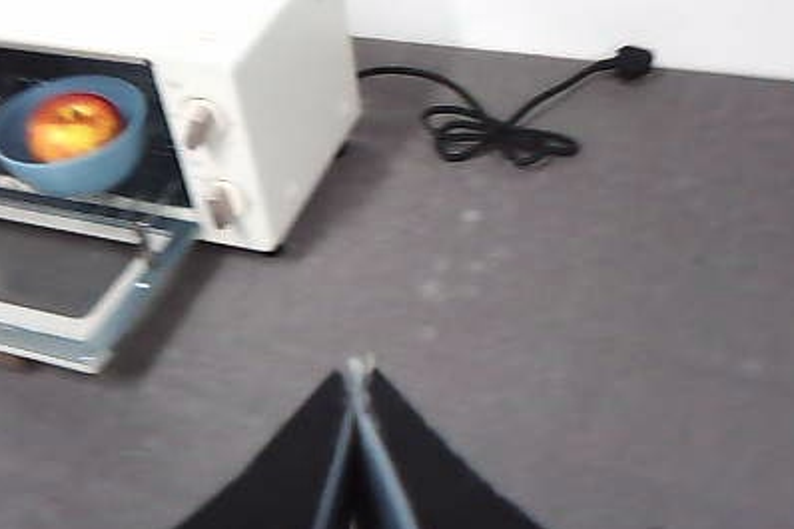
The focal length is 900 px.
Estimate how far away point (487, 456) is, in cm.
59.3
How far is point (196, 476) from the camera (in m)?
0.601
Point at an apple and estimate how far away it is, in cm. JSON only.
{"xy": [70, 122], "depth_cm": 69.0}
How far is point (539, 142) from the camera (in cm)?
81.9
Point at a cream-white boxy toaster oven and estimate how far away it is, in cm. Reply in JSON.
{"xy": [220, 22], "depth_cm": 64.5}
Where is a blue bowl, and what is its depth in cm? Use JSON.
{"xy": [92, 172], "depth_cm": 68.0}
